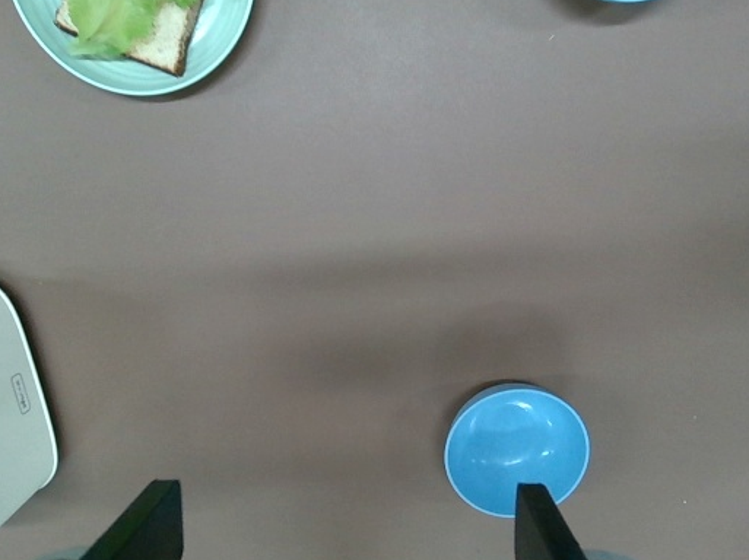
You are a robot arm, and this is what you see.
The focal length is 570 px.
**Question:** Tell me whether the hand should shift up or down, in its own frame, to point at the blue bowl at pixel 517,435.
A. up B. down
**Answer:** B.

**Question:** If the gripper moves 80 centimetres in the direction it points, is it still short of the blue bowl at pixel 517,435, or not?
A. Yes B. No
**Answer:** B.

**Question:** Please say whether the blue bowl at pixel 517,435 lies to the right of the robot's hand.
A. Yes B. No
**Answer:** A.

